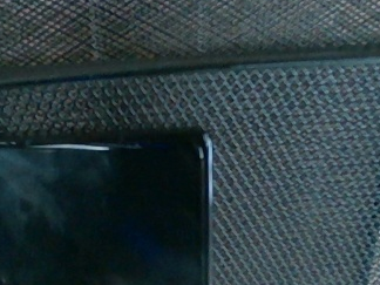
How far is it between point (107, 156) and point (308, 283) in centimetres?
24.6

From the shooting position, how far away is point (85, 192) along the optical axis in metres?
0.12

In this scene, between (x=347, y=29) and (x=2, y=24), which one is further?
(x=347, y=29)

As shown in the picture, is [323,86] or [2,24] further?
[323,86]

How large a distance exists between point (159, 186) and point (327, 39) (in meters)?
0.18

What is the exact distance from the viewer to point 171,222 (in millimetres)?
128

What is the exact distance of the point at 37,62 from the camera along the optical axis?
244 mm

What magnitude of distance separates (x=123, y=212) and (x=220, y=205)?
168mm

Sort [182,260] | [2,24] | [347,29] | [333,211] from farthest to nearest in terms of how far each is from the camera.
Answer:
[333,211] → [347,29] → [2,24] → [182,260]

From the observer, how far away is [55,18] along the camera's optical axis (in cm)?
23.9

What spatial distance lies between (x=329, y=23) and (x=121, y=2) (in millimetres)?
113

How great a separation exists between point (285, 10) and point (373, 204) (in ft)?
0.46

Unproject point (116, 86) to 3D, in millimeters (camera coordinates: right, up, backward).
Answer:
(-41, 31, -254)

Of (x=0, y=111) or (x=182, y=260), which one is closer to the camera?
(x=182, y=260)

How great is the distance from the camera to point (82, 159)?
12.3cm

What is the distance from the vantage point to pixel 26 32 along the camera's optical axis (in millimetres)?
238

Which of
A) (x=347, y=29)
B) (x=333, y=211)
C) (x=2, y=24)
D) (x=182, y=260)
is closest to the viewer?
(x=182, y=260)

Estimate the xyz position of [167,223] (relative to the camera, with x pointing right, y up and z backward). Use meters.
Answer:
(-0.007, -0.023, -0.128)

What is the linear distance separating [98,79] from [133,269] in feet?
0.19

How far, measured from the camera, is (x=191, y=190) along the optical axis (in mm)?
126

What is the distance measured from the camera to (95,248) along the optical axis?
0.13 m

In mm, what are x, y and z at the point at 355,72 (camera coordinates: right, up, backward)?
(93, 39, -277)

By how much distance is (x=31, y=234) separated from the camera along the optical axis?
126 millimetres
